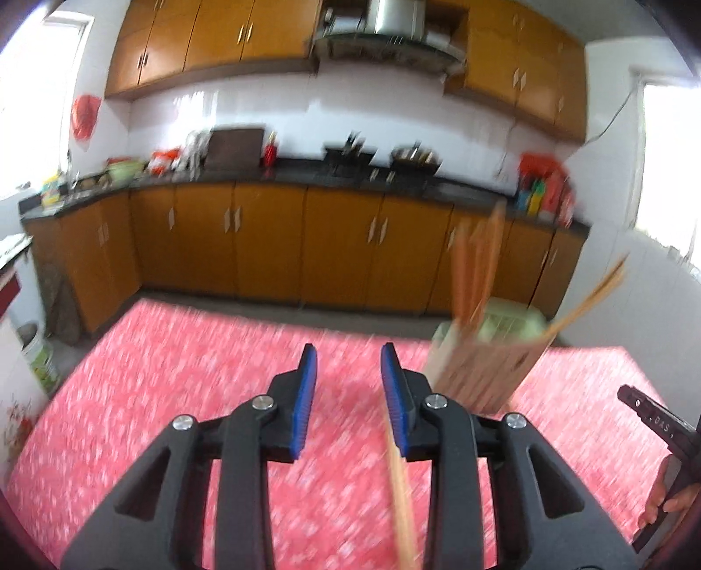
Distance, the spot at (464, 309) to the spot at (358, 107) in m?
Around 1.76 m.

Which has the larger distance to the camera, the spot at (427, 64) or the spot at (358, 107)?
The spot at (358, 107) is the farther one.

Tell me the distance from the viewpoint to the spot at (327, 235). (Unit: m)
The depth is 1.34 m.

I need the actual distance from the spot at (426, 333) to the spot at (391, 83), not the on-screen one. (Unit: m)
Roughly 1.63 m in a straight line.

